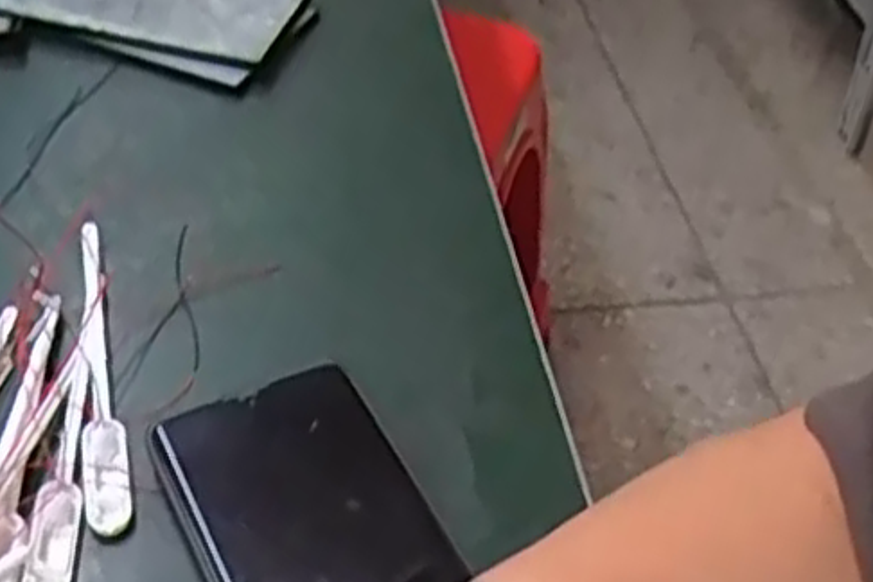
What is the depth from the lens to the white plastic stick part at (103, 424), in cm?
42.7
